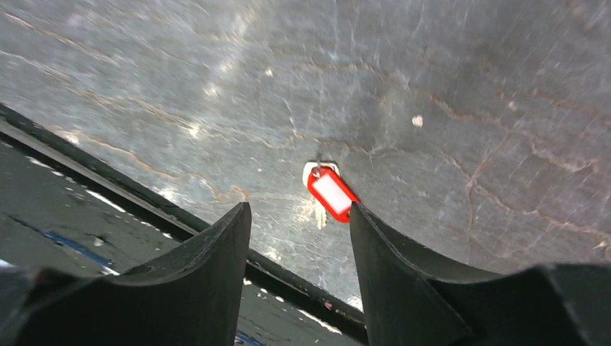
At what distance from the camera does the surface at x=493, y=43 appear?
Close to 17.5 centimetres.
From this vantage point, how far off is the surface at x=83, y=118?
The surface at x=83, y=118 sits about 22.0 centimetres away.
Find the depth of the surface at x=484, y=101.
The depth is 18.6 centimetres.
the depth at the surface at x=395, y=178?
21.1 centimetres.
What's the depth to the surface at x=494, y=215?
Approximately 21.3 centimetres.
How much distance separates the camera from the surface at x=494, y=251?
Estimated at 22.4 centimetres.
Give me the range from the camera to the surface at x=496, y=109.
About 18.8 centimetres from the camera.
